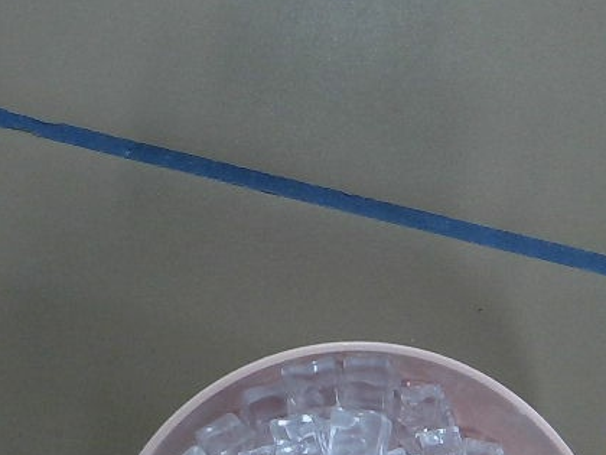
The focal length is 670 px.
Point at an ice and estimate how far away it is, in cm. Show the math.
Location: (357, 438)
Endpoints: (328, 435), (387, 439)
Apparent size = sqrt((387 - 328)^2 + (439 - 435)^2) = 59 px
Actual size: about 2.6 cm
Distance from the camera = focal length * actual size / apparent size = 670 * 2.6 / 59 = 29.5 cm
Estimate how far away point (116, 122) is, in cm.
35.5
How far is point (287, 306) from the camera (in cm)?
35.3
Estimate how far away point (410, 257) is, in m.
0.35
